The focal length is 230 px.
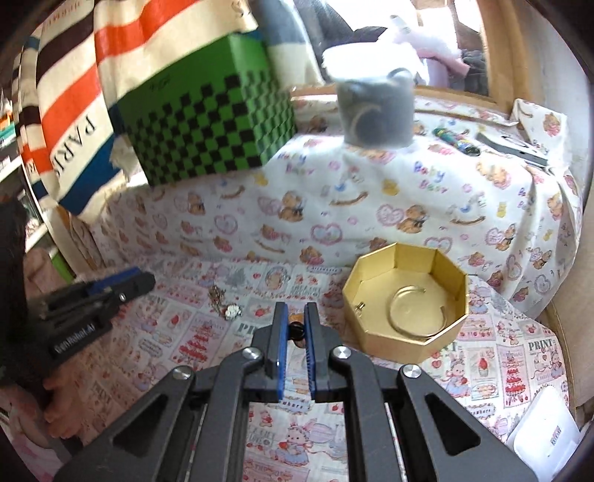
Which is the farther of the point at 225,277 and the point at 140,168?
the point at 140,168

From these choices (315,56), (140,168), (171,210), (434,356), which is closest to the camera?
(434,356)

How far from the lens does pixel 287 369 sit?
0.186 m

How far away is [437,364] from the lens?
0.153 m

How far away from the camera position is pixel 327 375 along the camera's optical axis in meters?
0.072

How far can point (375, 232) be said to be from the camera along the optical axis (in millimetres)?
236

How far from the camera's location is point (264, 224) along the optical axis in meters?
0.273

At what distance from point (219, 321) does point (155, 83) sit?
272mm

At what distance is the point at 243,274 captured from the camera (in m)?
0.298

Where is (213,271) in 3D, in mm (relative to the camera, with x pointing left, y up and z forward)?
(118, -31, 311)

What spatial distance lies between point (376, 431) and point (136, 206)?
0.422 meters

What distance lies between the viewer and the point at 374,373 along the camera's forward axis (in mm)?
67

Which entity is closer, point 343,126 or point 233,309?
point 343,126

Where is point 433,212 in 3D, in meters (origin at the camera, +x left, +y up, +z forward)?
(-0.140, 0.038, 0.197)

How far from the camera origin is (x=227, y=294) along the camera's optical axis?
0.275 metres

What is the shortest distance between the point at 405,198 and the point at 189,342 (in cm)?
27.7

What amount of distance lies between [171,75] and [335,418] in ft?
1.101
